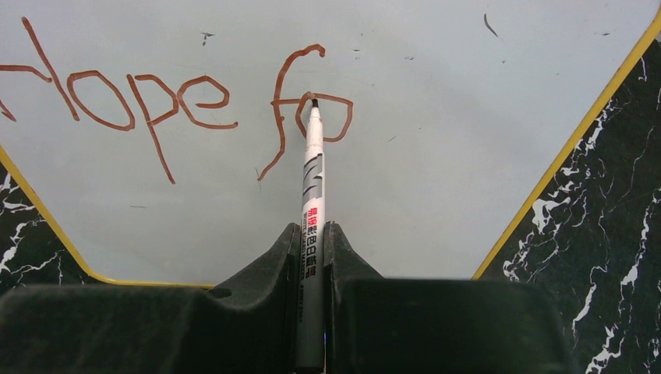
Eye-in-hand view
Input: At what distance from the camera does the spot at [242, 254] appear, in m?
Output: 0.277 m.
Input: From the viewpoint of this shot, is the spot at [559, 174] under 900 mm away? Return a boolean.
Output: True
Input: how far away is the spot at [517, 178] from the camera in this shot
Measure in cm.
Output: 22.5 cm.
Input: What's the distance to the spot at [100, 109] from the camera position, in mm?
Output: That's 185 mm.
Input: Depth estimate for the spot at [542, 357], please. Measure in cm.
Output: That's 2.9 cm.
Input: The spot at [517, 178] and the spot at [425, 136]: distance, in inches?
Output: That's roughly 3.0 in.
